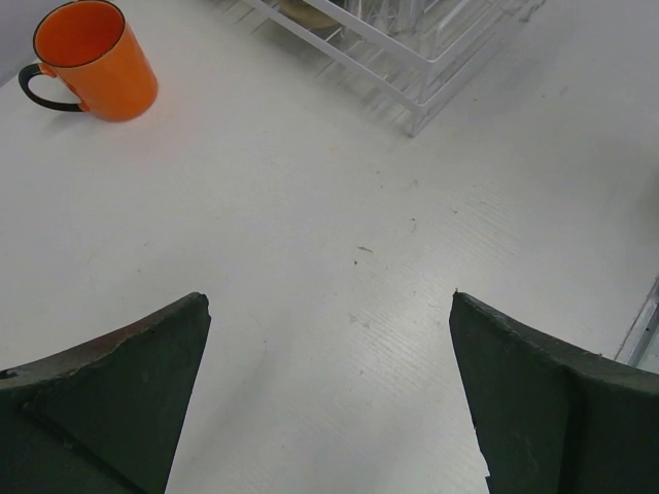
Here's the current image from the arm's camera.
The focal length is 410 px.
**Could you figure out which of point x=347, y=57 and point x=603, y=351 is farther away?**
Point x=347, y=57.

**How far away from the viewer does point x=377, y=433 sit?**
33.4 cm.

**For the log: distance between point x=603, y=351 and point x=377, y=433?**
21.1 cm.

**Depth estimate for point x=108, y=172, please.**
43.0 cm.

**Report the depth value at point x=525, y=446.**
9.0 cm.

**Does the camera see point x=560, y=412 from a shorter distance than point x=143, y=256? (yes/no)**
Yes.

